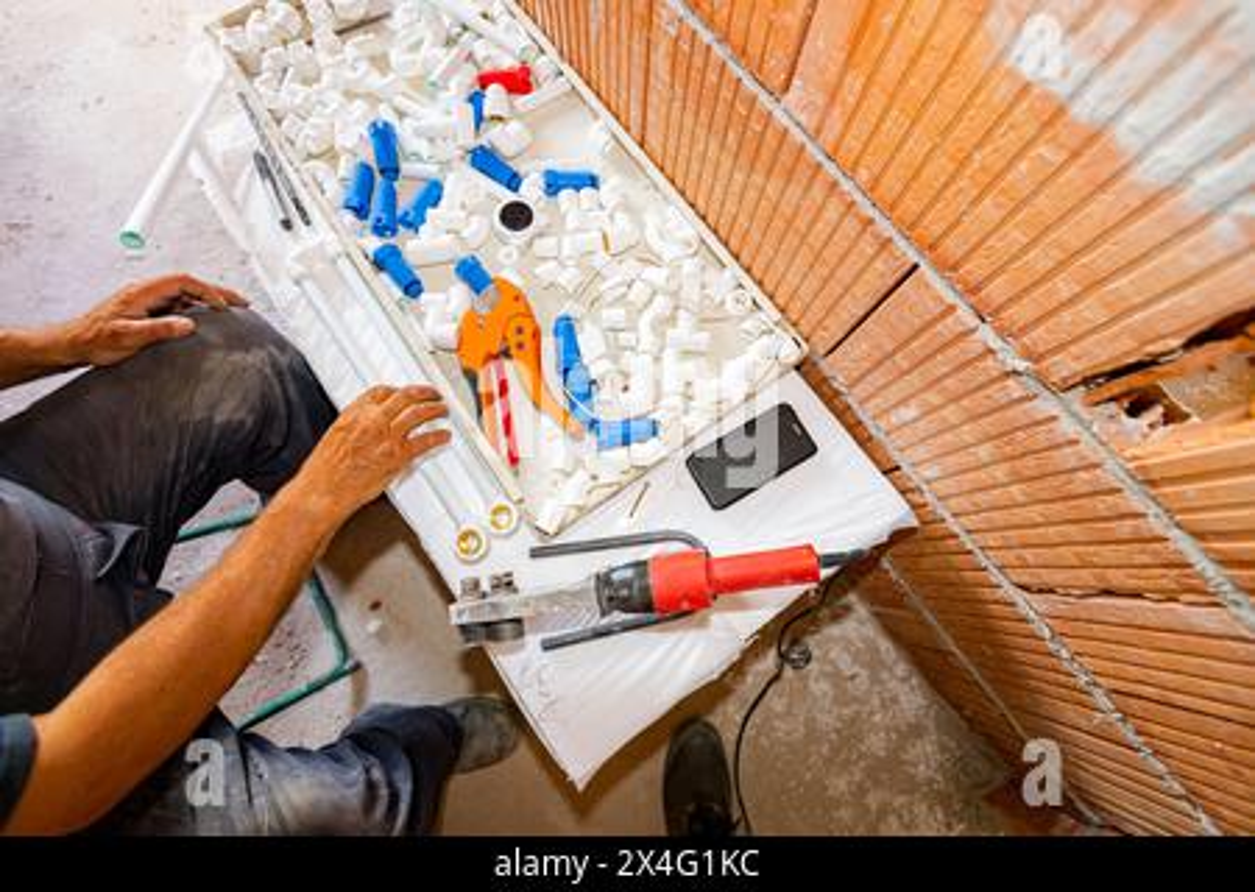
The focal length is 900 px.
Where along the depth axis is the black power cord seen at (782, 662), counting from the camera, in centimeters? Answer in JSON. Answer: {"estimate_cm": 167.5}
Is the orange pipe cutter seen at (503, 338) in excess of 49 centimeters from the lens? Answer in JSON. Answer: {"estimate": true}
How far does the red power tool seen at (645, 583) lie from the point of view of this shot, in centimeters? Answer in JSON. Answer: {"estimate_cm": 100.4}
